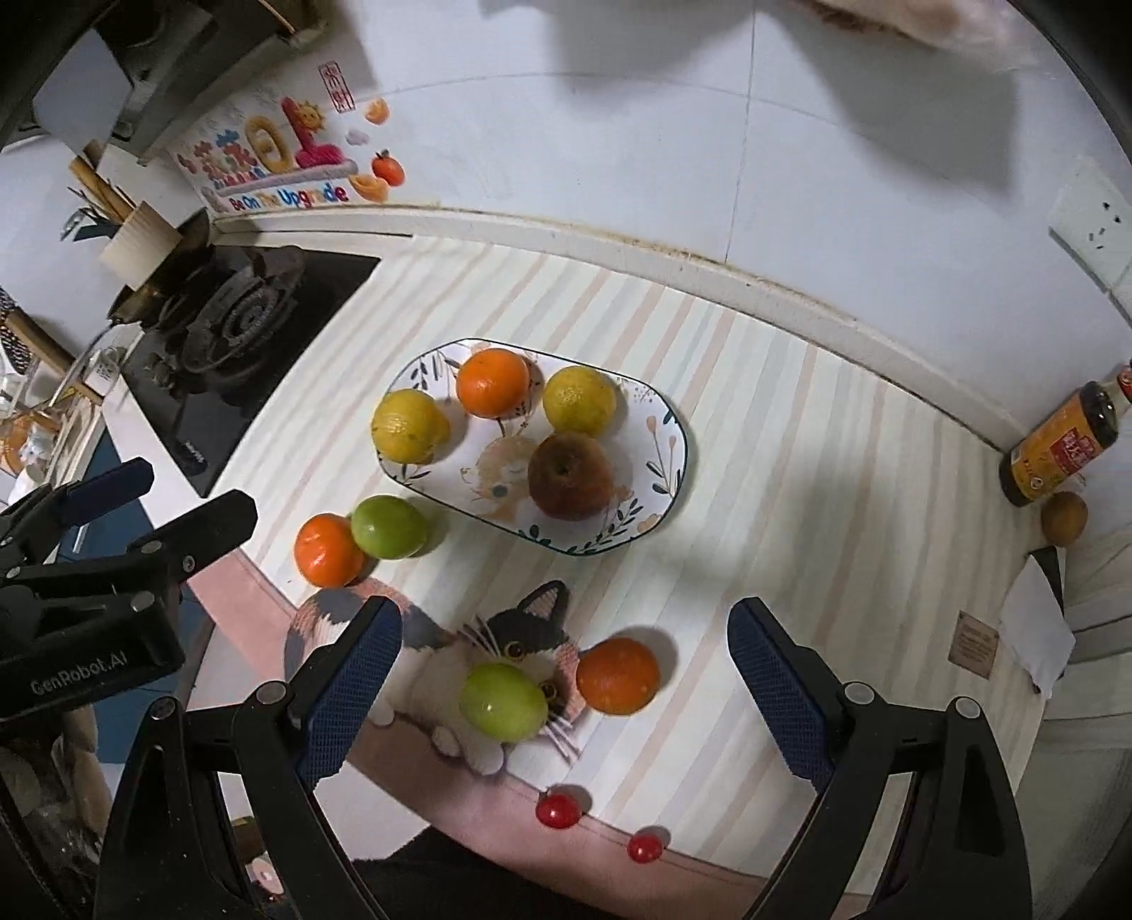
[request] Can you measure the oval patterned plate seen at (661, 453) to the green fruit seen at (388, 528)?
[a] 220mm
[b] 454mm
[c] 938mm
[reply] [a]
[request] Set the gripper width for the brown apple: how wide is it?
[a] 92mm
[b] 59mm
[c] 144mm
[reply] [b]
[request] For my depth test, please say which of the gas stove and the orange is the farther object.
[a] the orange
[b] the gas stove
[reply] [b]
